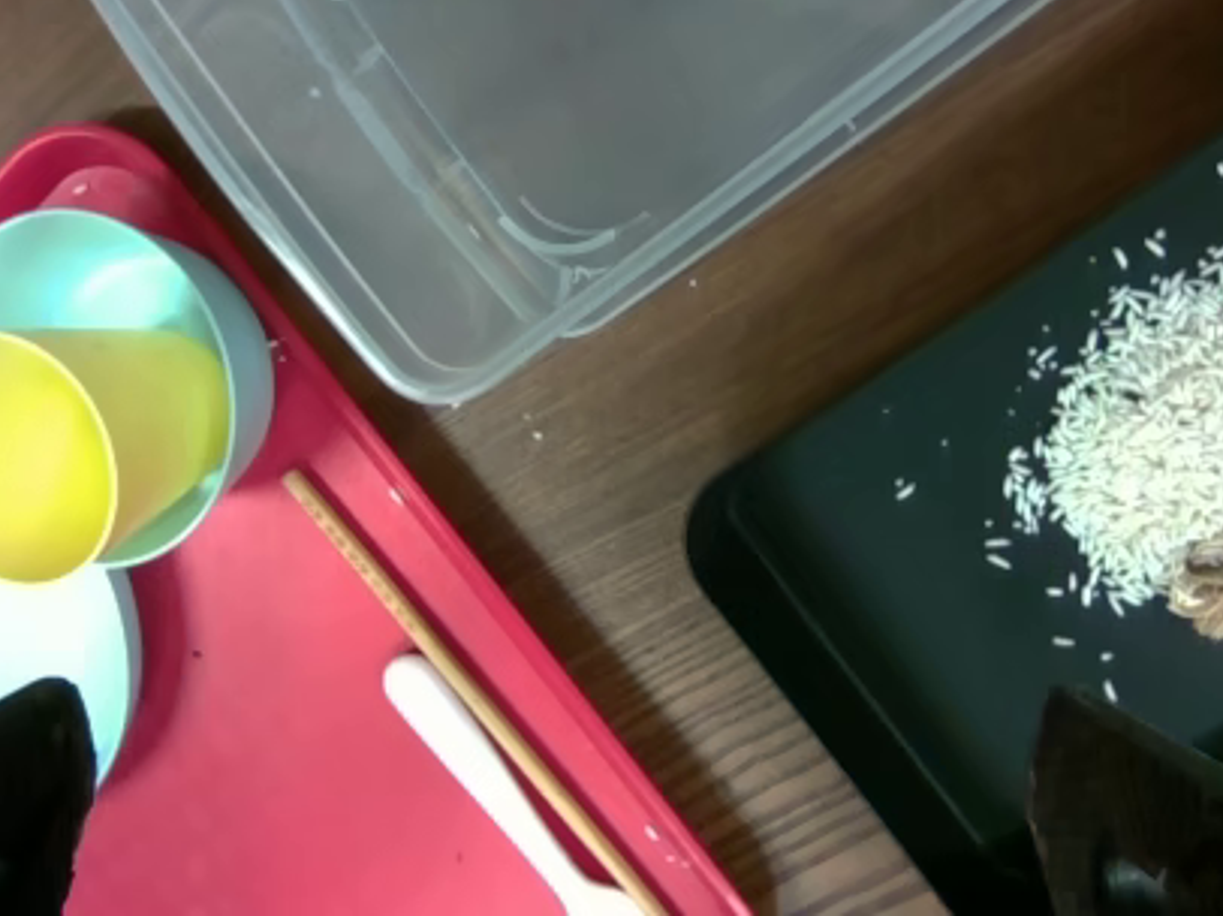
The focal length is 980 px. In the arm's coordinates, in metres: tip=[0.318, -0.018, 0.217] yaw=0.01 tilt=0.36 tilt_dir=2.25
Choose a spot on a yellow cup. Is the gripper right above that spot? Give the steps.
Yellow cup: at (55, 495)
Spot straight below the gripper: (724, 380)
Gap right in the picture ≈ -0.197 m
Gap up in the picture ≈ -0.034 m
Picture right, in the arm's axes = (cos(yaw), sin(yaw)) = (cos(0.01), sin(0.01)) = (1.000, 0.010)
Picture up, in the arm's axes = (-sin(yaw), cos(yaw)) = (-0.010, 1.000)
Move = gap right * picture right + gap up * picture up = -0.197 * (1.000, 0.010) + (-0.034) * (-0.010, 1.000) = (-0.197, -0.036) m
Target = tip + move = (0.318, -0.018) + (-0.197, -0.036) = (0.121, -0.054) m
Length of the move = sqrt((-0.197)^2 + (-0.036)^2) = 0.200 m
Lined up (within 0.02 m)? 0.200 >= 0.02, so no
